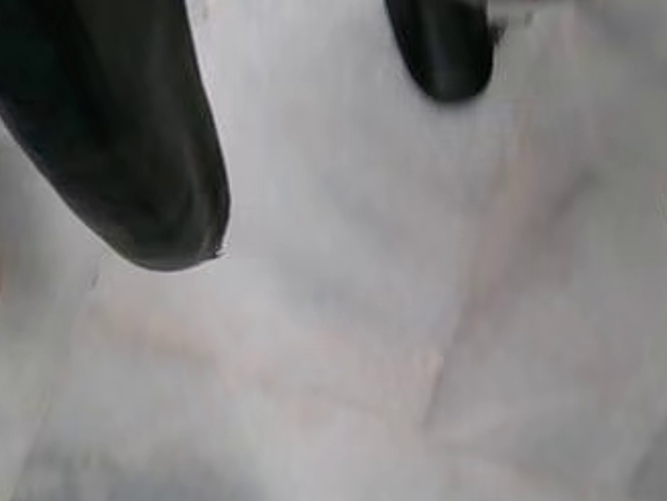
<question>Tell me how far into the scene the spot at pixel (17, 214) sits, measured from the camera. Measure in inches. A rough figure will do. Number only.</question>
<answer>25</answer>
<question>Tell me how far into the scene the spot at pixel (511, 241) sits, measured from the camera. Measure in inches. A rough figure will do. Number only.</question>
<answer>25</answer>
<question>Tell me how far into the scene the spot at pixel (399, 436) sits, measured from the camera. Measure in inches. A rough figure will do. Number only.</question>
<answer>25</answer>
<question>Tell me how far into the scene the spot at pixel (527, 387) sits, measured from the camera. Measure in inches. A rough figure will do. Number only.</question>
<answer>25</answer>
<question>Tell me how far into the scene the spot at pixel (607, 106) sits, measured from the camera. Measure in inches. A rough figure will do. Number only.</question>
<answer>25</answer>
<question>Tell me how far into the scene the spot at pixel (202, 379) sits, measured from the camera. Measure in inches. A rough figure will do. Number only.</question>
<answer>25</answer>
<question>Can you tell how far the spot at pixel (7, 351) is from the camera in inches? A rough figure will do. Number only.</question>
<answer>25</answer>
